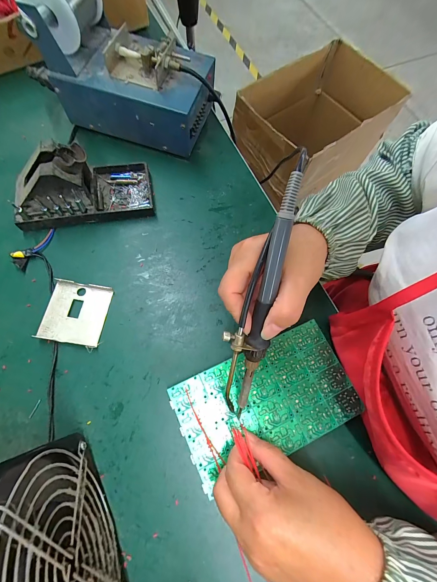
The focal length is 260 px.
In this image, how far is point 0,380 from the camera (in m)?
0.26

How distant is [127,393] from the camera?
26.9 cm

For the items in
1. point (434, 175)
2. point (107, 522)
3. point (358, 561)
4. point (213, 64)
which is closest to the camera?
point (358, 561)

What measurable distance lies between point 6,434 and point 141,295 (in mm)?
187

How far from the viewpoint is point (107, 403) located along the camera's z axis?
0.26m

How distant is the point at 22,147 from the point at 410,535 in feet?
1.97

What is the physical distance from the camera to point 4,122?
1.299 ft

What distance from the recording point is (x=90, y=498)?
0.21m

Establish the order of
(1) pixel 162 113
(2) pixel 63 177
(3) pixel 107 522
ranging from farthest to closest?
1. (1) pixel 162 113
2. (2) pixel 63 177
3. (3) pixel 107 522

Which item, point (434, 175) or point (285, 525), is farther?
point (434, 175)

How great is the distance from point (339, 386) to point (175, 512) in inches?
7.86

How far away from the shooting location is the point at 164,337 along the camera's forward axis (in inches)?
11.45

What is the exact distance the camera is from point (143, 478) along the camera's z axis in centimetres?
24.5

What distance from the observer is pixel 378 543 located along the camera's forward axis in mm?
170

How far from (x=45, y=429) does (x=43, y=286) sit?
0.15 meters

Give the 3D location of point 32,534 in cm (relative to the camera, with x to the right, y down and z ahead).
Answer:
(-10.5, 13.7, 14.3)

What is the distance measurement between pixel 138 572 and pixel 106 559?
0.149 feet

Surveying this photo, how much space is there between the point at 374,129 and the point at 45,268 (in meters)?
0.88

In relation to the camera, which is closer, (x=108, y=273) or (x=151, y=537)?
(x=151, y=537)

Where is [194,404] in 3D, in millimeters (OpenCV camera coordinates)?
(-24, 113, 256)

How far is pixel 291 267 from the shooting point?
0.20m

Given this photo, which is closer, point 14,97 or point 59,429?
point 59,429

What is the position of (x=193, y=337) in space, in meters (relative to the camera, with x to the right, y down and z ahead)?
(-0.029, 0.053, 0.293)
